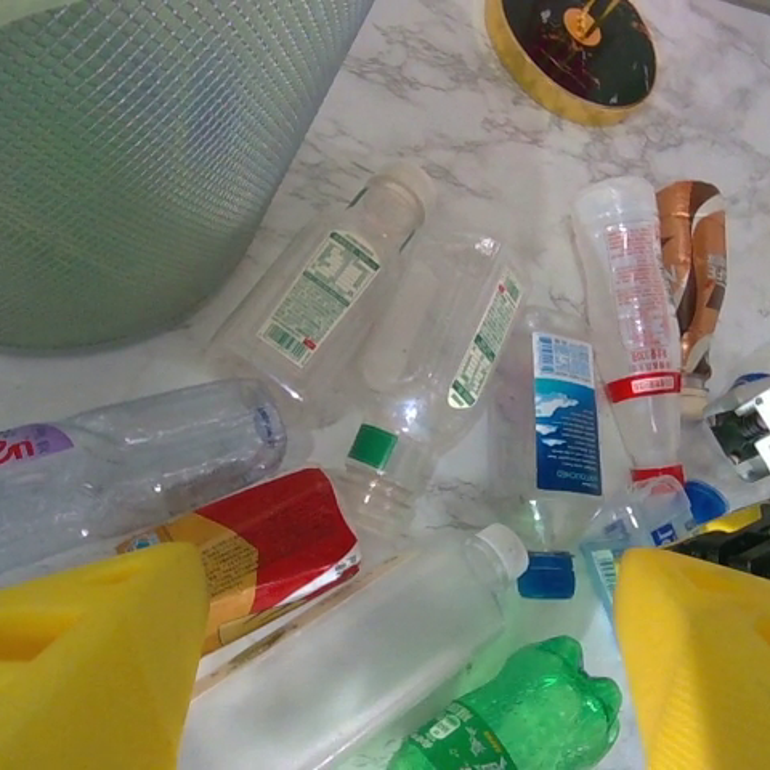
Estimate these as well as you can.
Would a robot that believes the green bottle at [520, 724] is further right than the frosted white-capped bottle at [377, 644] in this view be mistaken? no
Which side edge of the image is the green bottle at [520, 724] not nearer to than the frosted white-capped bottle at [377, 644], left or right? left
